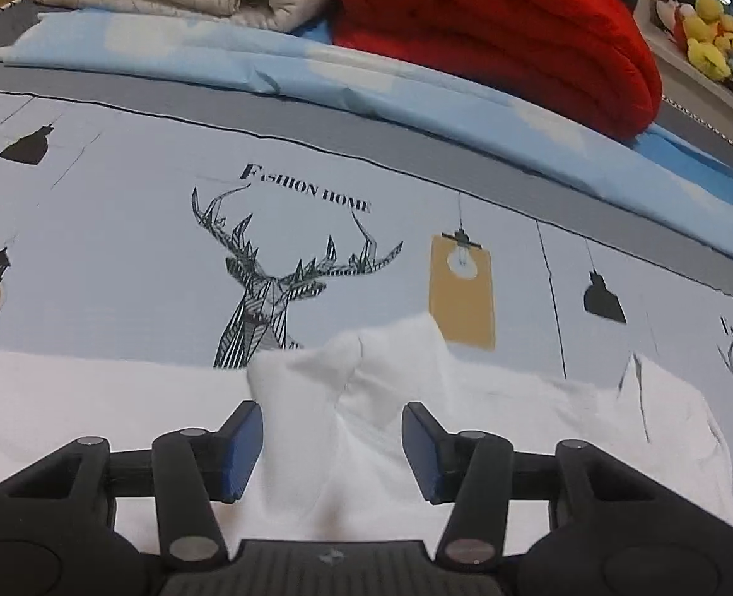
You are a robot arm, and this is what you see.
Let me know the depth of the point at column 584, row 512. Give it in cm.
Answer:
6.7 centimetres
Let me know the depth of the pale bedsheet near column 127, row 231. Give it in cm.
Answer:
34.6 centimetres
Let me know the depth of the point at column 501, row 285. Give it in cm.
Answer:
41.6 centimetres
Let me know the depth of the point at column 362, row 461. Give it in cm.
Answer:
28.3 centimetres
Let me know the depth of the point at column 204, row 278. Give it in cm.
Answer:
33.9 centimetres
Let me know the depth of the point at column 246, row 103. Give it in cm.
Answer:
50.1 centimetres
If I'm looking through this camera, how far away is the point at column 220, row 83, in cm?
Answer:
50.6 centimetres
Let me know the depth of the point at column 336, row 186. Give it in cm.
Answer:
44.0 centimetres
